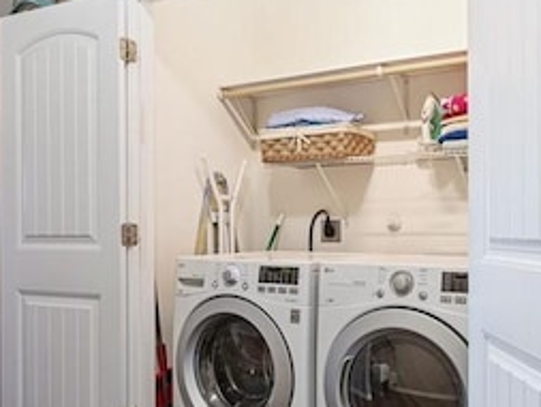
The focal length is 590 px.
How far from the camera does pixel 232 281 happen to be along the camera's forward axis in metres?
2.24

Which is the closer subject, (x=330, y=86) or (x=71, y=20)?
(x=71, y=20)

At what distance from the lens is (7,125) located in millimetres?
2701

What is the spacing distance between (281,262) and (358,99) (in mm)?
1167

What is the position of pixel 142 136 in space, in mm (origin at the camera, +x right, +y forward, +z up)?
(-498, 2429, 256)

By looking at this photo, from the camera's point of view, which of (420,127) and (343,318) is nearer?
(343,318)

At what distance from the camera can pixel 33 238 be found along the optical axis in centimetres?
261

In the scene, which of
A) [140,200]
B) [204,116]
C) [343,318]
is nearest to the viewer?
[343,318]

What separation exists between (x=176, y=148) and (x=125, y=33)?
583mm

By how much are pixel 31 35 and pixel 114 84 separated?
0.54 m

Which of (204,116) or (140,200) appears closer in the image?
(140,200)

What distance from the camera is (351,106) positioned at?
2989 mm

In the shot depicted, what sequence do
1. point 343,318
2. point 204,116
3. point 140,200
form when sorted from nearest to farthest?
point 343,318, point 140,200, point 204,116

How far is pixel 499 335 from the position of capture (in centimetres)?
125

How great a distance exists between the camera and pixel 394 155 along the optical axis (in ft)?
9.26

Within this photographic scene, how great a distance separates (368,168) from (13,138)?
161cm

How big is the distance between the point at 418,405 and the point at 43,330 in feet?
5.23

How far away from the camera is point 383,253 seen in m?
2.76

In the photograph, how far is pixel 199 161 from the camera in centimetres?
295

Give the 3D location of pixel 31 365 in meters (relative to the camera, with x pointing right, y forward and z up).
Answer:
(-1.02, 2.56, -0.70)

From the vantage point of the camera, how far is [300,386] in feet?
6.65

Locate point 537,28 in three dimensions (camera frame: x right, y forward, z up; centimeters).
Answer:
(50, 110, 32)

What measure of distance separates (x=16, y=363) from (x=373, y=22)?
2293mm
